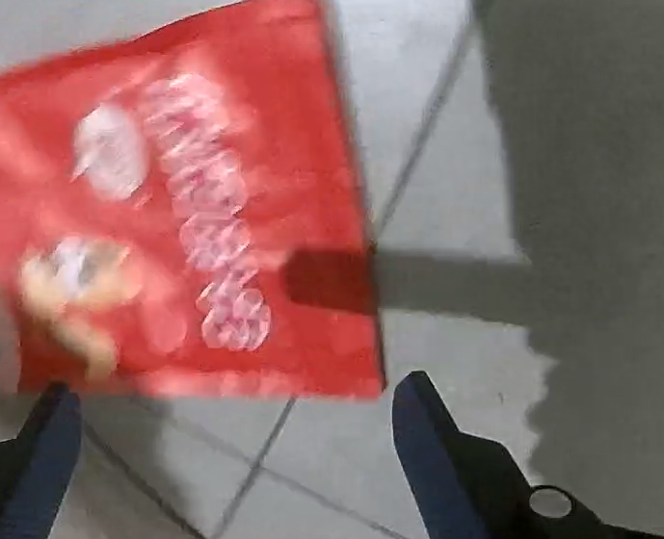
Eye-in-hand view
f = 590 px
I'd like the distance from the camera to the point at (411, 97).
16.5 centimetres.
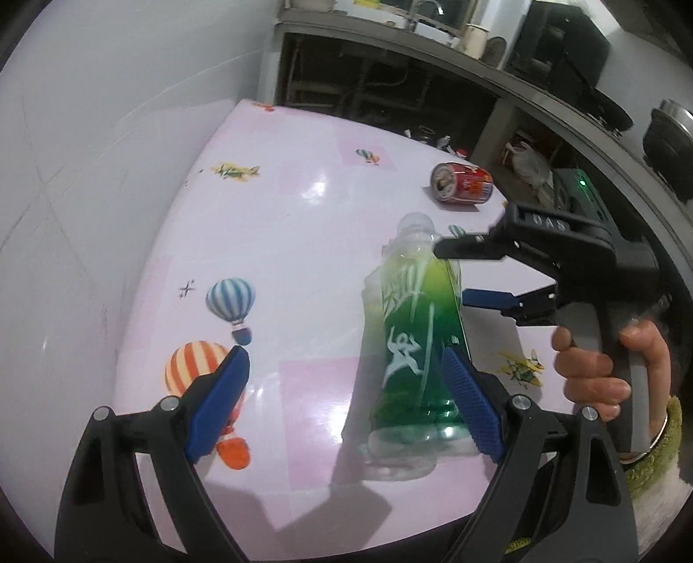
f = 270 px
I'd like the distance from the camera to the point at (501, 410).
6.7 centimetres.
